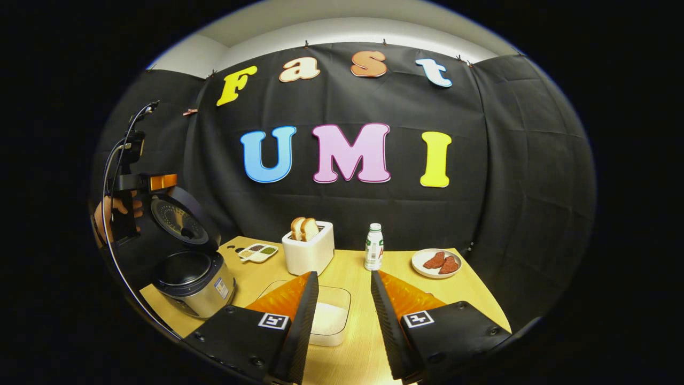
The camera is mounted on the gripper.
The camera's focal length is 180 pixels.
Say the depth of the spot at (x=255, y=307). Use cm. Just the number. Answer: 7.3
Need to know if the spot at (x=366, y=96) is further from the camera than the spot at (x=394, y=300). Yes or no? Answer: Yes.
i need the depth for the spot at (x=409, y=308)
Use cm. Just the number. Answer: 7.6
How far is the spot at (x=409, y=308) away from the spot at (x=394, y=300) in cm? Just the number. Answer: 1.4
